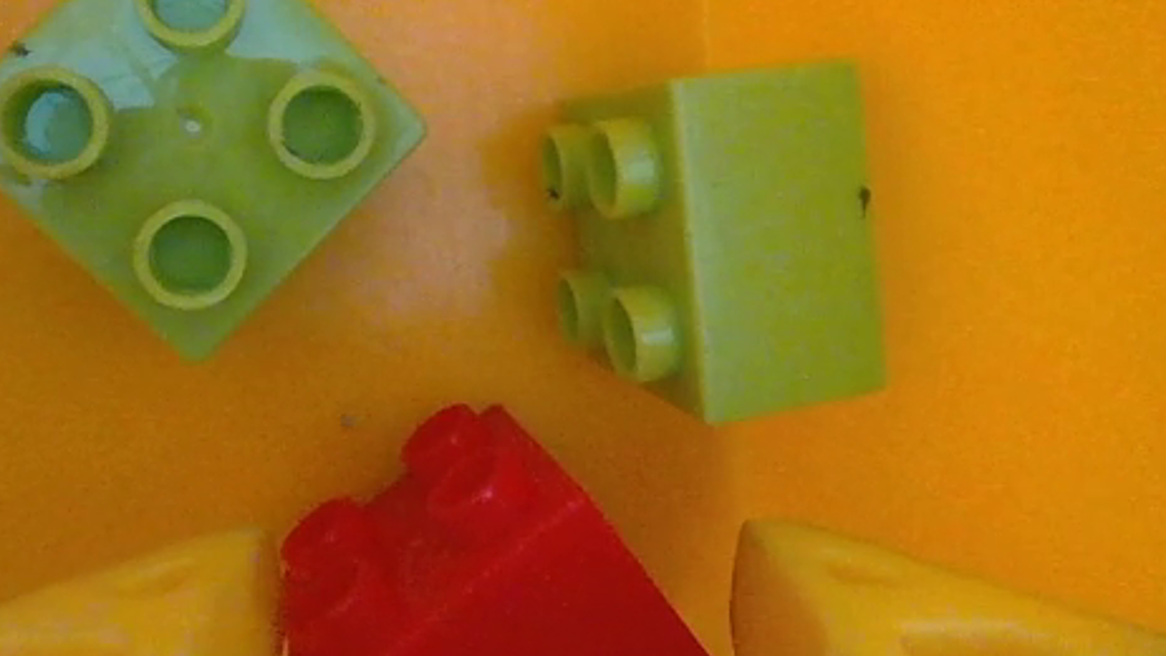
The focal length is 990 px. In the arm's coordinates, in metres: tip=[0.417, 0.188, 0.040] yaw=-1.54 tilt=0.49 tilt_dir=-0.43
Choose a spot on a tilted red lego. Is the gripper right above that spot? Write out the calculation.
Tilted red lego: at (503, 629)
Going straight down, the gripper lands at: (506, 576)
Gap right in the picture ≈ -0.001 m
Gap up in the picture ≈ -0.003 m
Picture right, in the arm's axes = (cos(yaw), sin(yaw)) = (cos(-1.54), sin(-1.54)) = (0.031, -1.000)
Picture up, in the arm's axes = (-sin(yaw), cos(yaw)) = (1.000, 0.031)
Move = gap right × picture right + gap up × picture up = -0.001 × (0.031, -1.000) + (-0.003) × (1.000, 0.031) = (-0.003, 0.001) m
Target = tip + move = (0.417, 0.188) + (-0.003, 0.001) = (0.414, 0.189) m
Distance to move = √((-0.003)² + 0.001²) = 0.003 m
Lined up (within 0.02 m)? 0.003 < 0.02, so yes
